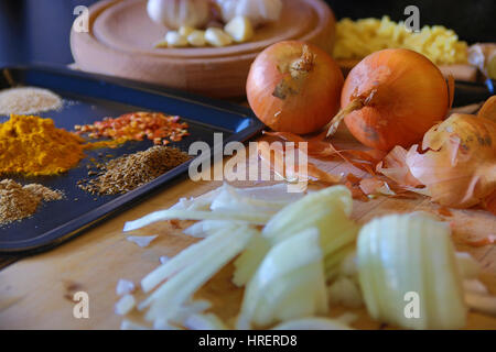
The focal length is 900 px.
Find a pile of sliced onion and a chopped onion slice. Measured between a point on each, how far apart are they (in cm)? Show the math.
Pile of sliced onion: at (410, 272), depth ~ 40.1 cm
Chopped onion slice: at (196, 217), depth ~ 45.3 cm
Offset across the image ~ 10.1 cm
Depth offset = 45.3 - 40.1 = 5.2 cm
Distance = sqrt(offset across the image**2 + depth offset**2) = sqrt(10.1**2 + 5.2**2) = 11.4 cm
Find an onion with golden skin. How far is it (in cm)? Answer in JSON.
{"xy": [392, 99], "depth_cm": 51.8}
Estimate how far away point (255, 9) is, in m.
0.674
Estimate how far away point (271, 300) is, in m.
0.407
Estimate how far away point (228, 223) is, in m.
0.443
